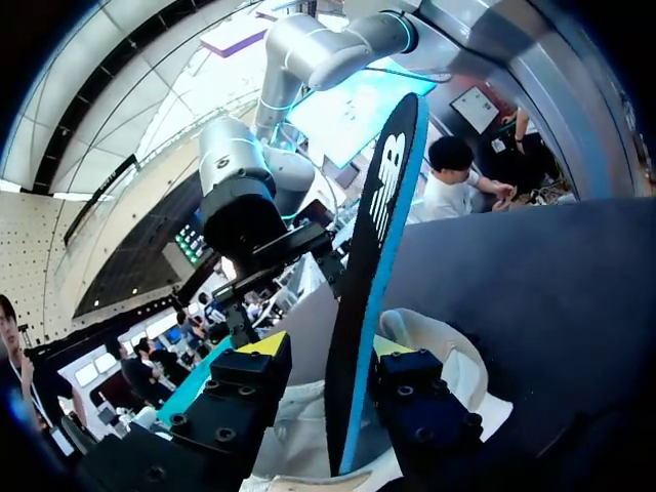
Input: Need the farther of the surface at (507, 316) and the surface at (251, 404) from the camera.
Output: The surface at (507, 316)
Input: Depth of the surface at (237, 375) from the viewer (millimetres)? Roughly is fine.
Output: 73 millimetres
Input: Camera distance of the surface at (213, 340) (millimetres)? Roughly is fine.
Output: 2009 millimetres
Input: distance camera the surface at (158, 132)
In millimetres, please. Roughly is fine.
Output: 3744 millimetres
